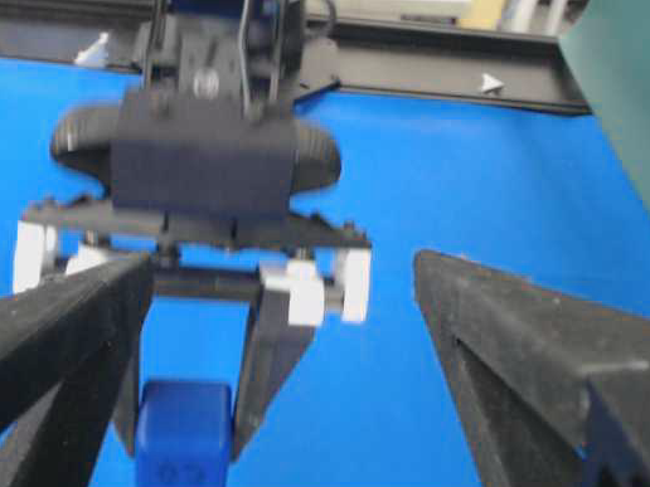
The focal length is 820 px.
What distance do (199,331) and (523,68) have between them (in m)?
0.530

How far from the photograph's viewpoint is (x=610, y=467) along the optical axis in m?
0.083

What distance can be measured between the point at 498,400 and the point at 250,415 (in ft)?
0.552

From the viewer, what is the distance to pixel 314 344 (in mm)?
537

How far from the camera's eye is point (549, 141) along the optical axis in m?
0.767

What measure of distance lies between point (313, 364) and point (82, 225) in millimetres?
271

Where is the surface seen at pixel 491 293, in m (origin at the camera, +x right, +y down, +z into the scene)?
(0.024, 0.007, 0.119)

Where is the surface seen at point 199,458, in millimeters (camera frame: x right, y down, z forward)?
(-41, 71, 271)

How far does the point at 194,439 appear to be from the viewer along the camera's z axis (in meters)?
0.270

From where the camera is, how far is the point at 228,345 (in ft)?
1.719

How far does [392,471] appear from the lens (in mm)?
469

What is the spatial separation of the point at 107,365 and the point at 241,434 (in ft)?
0.524

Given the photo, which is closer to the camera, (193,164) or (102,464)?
(193,164)

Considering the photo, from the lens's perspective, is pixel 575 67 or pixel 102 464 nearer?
pixel 102 464

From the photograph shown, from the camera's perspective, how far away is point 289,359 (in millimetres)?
282

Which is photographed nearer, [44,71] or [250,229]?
[250,229]

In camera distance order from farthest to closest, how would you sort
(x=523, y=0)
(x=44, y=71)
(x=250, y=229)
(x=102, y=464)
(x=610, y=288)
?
(x=523, y=0) → (x=44, y=71) → (x=610, y=288) → (x=102, y=464) → (x=250, y=229)

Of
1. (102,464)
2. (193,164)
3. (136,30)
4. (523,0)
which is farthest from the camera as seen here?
(523,0)

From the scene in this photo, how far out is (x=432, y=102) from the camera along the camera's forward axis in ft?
2.594

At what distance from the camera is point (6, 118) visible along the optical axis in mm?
678

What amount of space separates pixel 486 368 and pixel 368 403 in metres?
0.383

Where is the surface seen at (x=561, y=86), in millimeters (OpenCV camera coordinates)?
(249, -166, 871)
